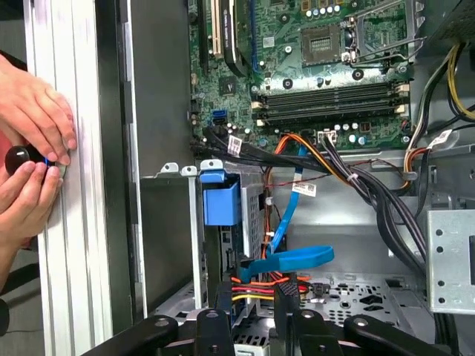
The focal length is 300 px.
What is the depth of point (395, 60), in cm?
30.3
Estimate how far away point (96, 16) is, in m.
0.22
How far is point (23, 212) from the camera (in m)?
0.41
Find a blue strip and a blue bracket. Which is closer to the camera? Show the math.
Blue strip: at (283, 228), depth ≈ 29.2 cm
Blue bracket: at (309, 257), depth ≈ 17.9 cm
Compare the depths: 17.9 < 29.2
Answer: blue bracket
